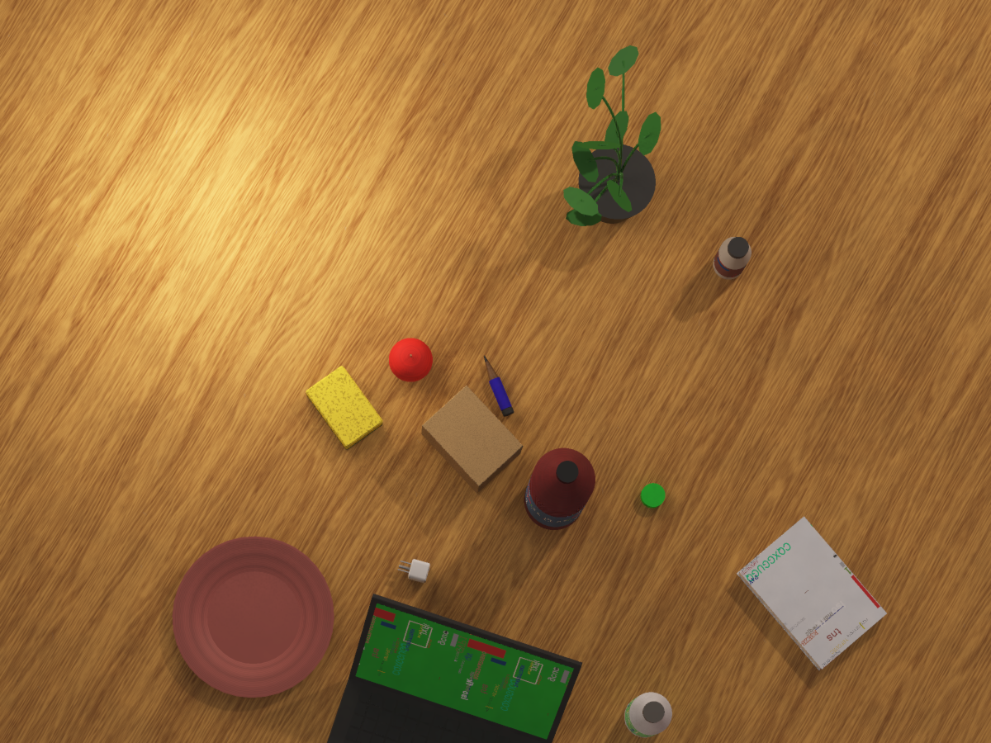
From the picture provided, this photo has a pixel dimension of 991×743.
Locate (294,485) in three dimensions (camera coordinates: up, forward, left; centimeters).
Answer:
(-16.7, 406.2, 29.5)

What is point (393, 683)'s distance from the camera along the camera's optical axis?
3.988m

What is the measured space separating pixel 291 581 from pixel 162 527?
206mm

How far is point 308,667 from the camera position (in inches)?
157.46

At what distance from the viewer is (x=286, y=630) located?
158.31 inches

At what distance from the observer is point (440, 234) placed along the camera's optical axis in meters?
4.135

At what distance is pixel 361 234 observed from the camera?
4.131 metres

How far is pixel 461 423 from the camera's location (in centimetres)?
400.4

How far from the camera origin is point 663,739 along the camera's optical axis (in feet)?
13.186

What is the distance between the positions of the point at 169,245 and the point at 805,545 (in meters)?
1.039

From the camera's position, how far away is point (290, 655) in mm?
4012

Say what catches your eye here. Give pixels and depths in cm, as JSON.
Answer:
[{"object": "bottle", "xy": [647, 715], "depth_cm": 388.3}, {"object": "cap", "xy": [652, 495], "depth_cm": 406.3}]

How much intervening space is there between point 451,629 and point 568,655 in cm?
23.7

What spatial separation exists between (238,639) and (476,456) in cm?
43.7

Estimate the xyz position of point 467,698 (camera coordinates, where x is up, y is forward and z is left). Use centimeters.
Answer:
(-46.9, 397.1, 4.0)
